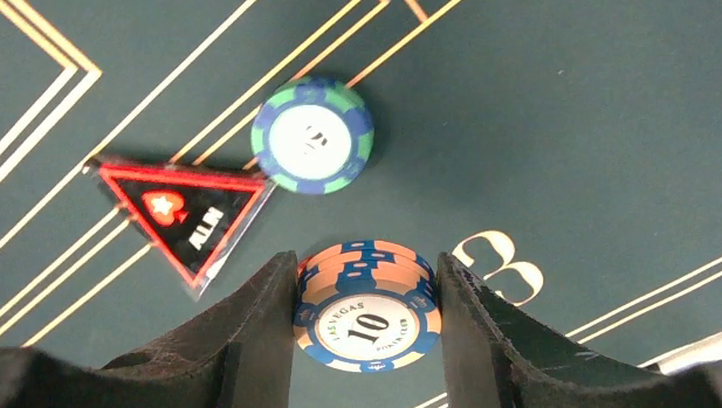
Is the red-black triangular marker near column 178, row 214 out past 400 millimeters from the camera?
No.
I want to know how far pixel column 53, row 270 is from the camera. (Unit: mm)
In this image, the depth of pixel column 53, row 270 is roughly 218 millimeters.
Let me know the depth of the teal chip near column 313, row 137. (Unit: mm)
From where the picture was taken, the teal chip near column 313, row 137 is about 169 millimeters away.
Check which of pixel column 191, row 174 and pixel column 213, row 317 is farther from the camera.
For pixel column 191, row 174 versus pixel column 213, row 317, the deeper object is pixel column 191, row 174.
